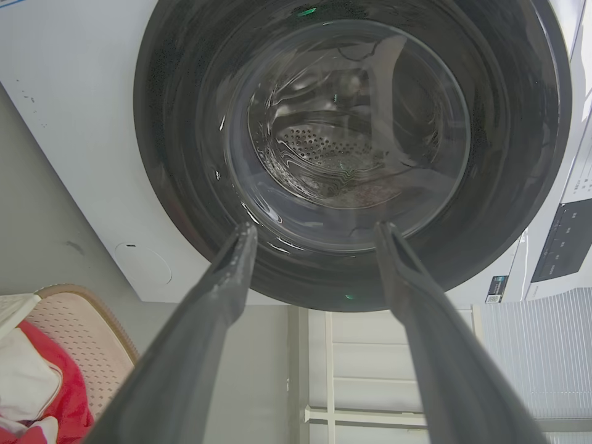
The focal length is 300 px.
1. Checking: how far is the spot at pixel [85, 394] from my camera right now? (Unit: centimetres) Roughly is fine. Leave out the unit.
51
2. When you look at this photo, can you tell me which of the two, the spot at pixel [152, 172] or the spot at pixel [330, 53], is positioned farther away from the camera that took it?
spot at pixel [152, 172]
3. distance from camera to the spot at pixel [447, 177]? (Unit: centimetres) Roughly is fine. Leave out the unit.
38
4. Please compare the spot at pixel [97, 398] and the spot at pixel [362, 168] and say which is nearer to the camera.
spot at pixel [362, 168]
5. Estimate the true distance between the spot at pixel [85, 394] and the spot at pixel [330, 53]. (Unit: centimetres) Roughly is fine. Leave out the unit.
63
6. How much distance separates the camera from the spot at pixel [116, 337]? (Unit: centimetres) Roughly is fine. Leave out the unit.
46
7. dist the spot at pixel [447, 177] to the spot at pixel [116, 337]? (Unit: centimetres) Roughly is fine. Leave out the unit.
52
